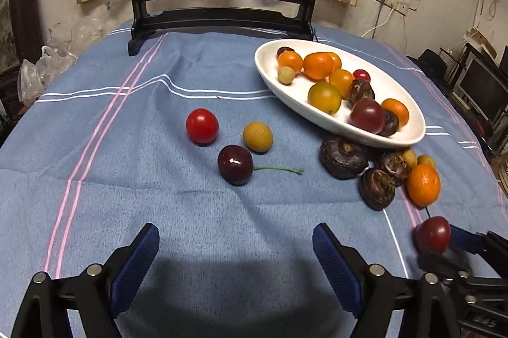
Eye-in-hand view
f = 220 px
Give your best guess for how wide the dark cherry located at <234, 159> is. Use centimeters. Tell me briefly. roughly 2.6 cm
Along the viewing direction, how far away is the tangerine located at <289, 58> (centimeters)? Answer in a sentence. That's 24.8 cm.
